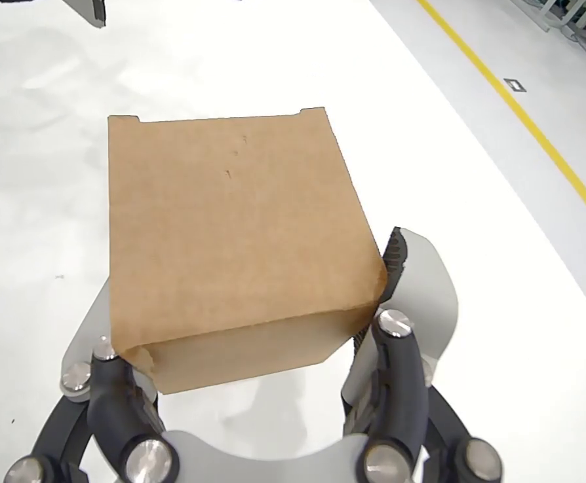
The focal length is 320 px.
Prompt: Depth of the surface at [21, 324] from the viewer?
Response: 0.192 m.

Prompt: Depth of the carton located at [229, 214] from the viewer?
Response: 0.095 m.

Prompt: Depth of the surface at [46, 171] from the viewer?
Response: 0.252 m.

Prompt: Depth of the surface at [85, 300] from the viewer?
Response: 0.210 m.

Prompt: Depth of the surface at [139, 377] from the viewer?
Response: 0.082 m.

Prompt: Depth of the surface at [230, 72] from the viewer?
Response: 0.373 m.

